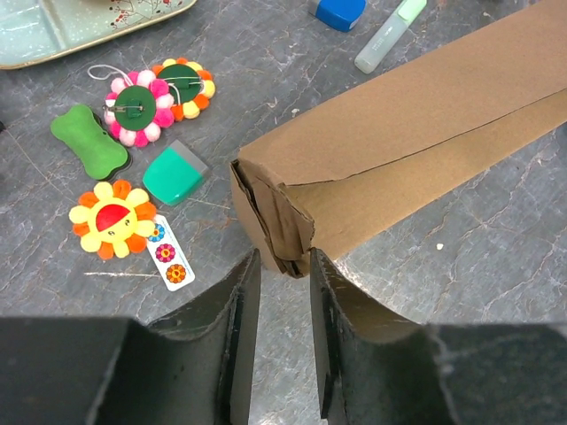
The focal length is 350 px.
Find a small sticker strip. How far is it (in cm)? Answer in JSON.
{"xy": [174, 267], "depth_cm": 31.9}
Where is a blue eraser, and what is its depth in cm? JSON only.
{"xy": [339, 13], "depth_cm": 36.4}
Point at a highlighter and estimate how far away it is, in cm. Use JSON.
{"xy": [376, 44], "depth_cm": 36.8}
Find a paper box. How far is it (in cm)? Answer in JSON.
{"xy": [290, 170], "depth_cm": 14.1}
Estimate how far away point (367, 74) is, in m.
0.377
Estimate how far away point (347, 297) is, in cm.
9.2
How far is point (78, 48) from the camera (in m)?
0.324
